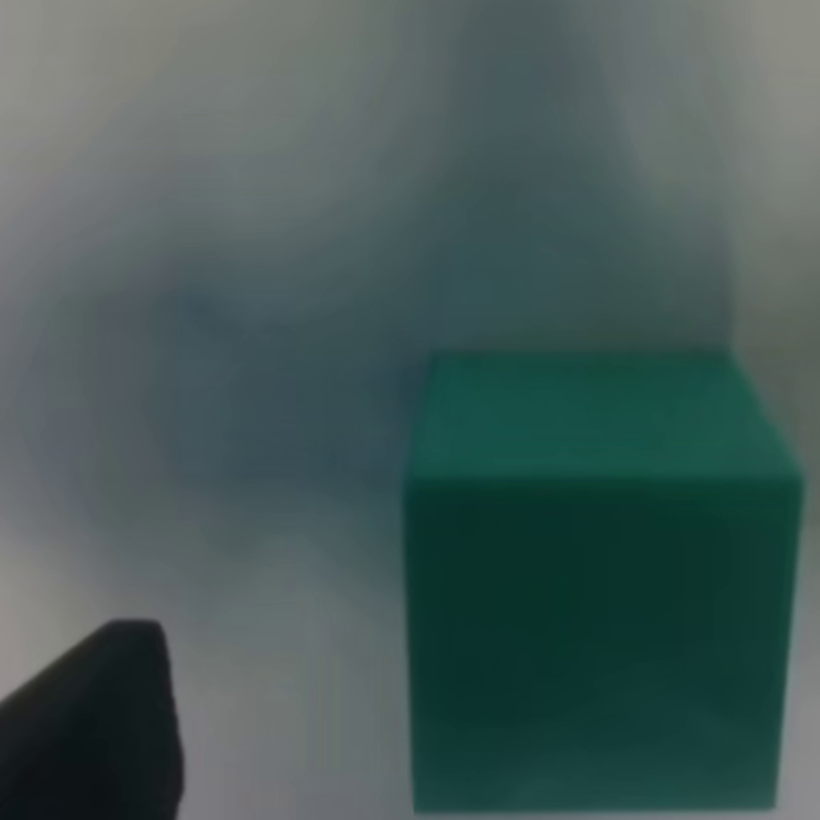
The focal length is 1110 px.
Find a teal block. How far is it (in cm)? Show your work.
Position in the image: (602, 502)
Endpoints: (407, 582), (793, 582)
Size in pixels = 793 − 407 = 386 px
Real size ≈ 4.1 cm
Depth = focal length × real size ÷ size in pixels = 1110 × 4.1 ÷ 386 = 11.8 cm
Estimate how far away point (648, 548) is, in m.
0.118
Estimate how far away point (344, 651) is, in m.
0.166
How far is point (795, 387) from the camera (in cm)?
15.3
